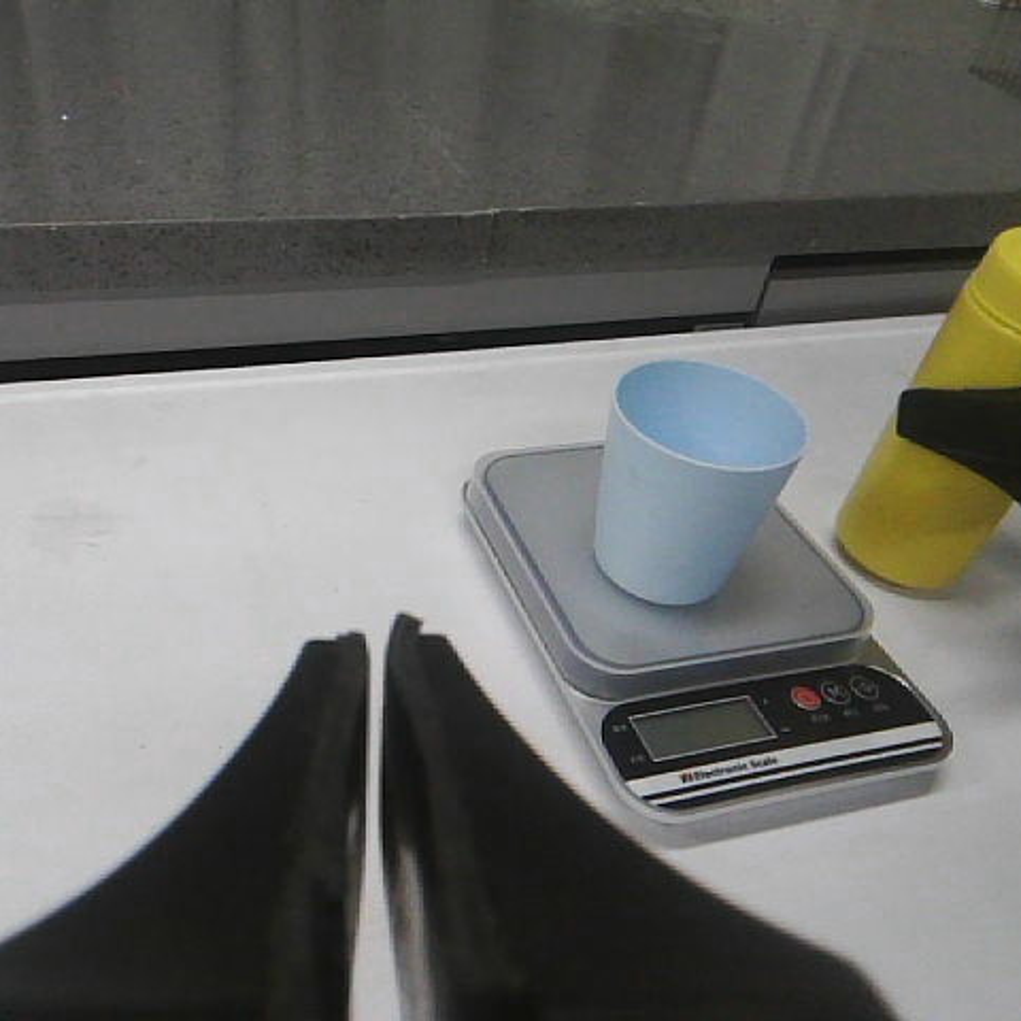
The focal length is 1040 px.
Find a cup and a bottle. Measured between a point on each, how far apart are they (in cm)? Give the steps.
Cup: pixel (705, 441), depth ~ 44.7 cm
Bottle: pixel (917, 515), depth ~ 49.0 cm
Gap in the image plane ~ 11.7 cm
Depth gap = 49.0 - 44.7 = 4.3 cm
Distance = sqrt(gap in the image plane**2 + depth gap**2) = sqrt(11.7**2 + 4.3**2) = 12.5 cm
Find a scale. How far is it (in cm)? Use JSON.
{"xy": [751, 696], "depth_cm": 42.2}
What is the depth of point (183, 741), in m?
0.408
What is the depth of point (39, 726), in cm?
40.8
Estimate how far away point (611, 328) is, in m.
0.714
